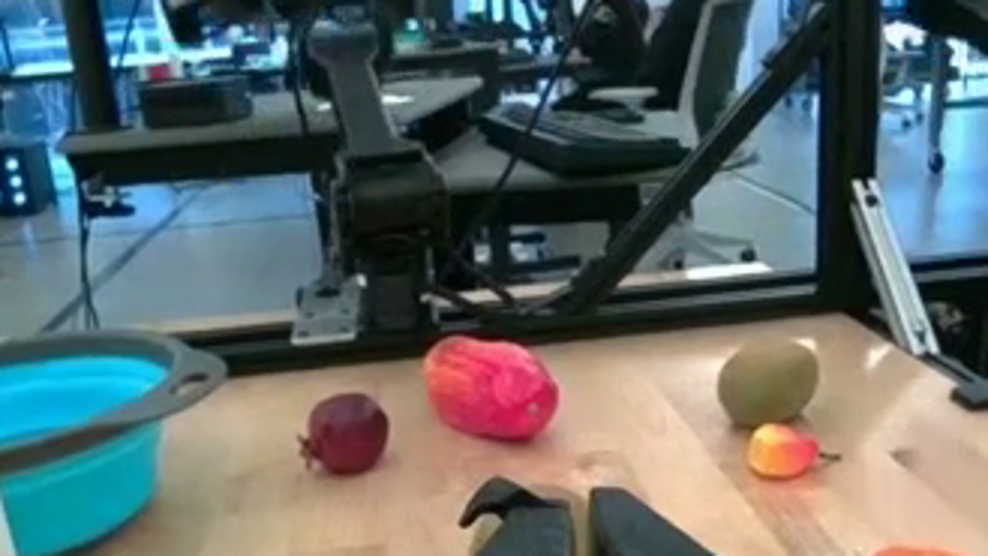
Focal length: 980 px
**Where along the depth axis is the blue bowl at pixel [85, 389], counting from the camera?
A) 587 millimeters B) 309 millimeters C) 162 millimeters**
A

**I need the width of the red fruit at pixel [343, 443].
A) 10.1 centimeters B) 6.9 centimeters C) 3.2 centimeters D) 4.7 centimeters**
D

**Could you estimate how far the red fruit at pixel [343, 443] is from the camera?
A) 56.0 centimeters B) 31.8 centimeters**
A

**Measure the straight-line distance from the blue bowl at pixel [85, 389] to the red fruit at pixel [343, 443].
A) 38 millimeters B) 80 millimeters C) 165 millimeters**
C

